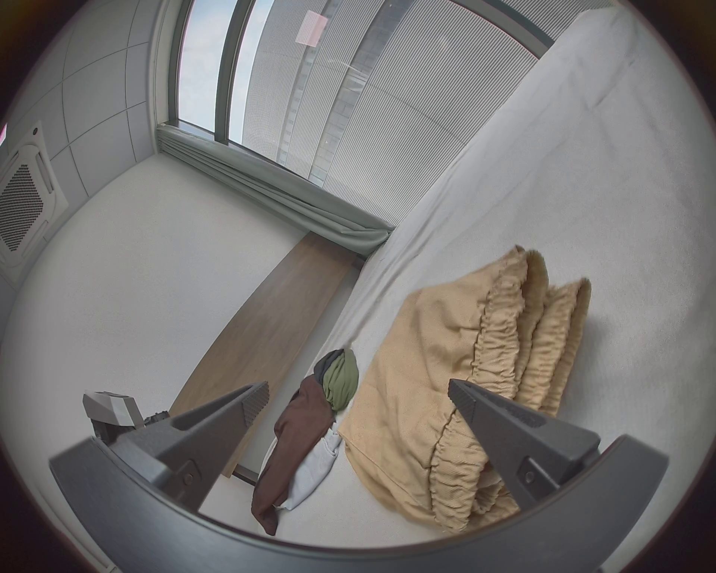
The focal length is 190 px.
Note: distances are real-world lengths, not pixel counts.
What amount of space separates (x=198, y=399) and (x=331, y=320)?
2.637 feet

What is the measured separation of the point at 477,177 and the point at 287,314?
1.00 meters

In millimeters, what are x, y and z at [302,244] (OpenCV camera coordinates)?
(-367, -288, 1266)

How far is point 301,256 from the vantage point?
121.9cm

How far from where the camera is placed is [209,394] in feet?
2.22

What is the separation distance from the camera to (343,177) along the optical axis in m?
1.13

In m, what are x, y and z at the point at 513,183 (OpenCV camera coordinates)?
(0.242, -0.160, 0.224)

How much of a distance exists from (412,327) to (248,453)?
971 millimetres

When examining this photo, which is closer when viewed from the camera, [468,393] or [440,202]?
[468,393]

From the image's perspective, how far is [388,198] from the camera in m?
1.12

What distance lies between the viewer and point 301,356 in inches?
37.19

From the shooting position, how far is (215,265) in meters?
1.00

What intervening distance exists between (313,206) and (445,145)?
839 millimetres

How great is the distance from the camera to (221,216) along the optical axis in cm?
116.3

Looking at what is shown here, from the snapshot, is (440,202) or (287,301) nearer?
(440,202)

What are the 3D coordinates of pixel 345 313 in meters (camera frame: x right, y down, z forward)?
(-0.052, 0.120, 0.895)

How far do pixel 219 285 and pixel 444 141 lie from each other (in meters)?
1.43

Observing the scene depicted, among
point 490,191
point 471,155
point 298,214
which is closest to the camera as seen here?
point 490,191

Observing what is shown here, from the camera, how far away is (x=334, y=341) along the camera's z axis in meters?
0.75

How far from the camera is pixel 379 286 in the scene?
0.64m

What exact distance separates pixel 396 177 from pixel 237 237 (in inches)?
42.63

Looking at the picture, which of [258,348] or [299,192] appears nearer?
[258,348]

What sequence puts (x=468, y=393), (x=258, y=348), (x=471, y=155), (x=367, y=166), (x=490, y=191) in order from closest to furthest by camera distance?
(x=468, y=393), (x=490, y=191), (x=471, y=155), (x=258, y=348), (x=367, y=166)
